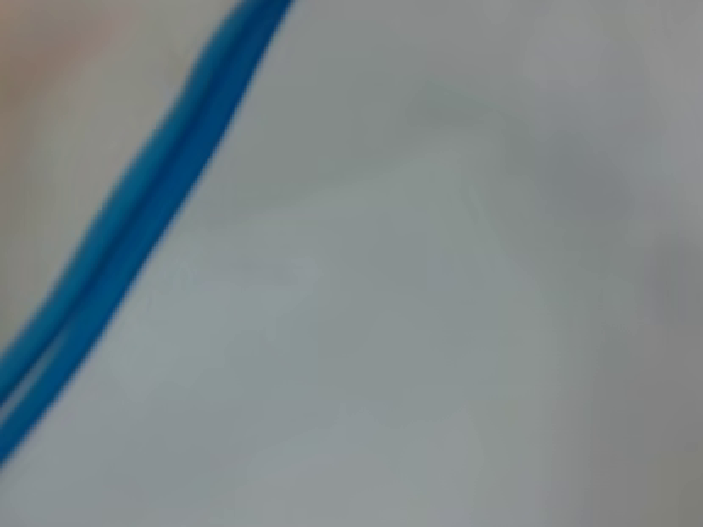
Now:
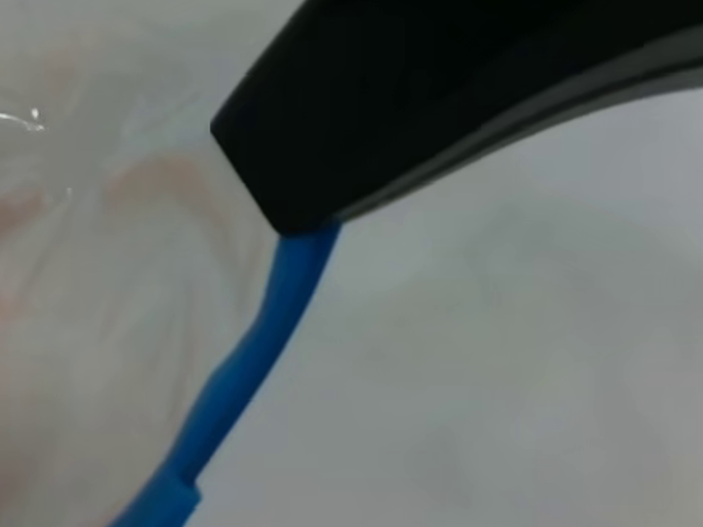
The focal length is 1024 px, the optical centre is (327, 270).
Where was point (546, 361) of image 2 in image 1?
[551, 22]
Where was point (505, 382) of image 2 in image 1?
[516, 35]
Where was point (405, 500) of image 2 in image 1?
[427, 118]
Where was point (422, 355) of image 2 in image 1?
[449, 10]
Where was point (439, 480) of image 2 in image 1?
[456, 105]
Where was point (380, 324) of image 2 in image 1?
out of view
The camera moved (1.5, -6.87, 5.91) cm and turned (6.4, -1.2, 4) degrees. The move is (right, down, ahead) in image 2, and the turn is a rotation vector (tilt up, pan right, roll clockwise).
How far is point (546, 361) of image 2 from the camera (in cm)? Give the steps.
In image 1: (551, 22)
Lens distortion: small
With the camera's turn undone = (551, 22) rotated by (-6.4, 1.2, -4) degrees = (555, 124)
Parallax in y = 124 - 361 = -237 px
Pixels from centre = 124 - 270 = -146 px
Depth = (focal length * move down - pixels from centre * move ahead) / parallax = (1024 * (-6.87) - (-146) * 5.91) / (-237) = (-7034.88 - (-862.86)) / (-237) = -6172.02 / (-237) = 26.0 cm
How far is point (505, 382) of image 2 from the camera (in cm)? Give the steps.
In image 1: (516, 35)
Lens distortion: small
With the camera's turn undone = (516, 35) rotated by (-6.4, 1.2, -4) degrees = (522, 139)
Parallax in y = 139 - 382 = -243 px
Pixels from centre = 139 - 270 = -131 px
Depth = (focal length * move down - pixels from centre * move ahead) / parallax = (1024 * (-6.87) - (-131) * 5.91) / (-243) = (-7034.88 - (-774.21)) / (-243) = -6260.67 / (-243) = 25.8 cm
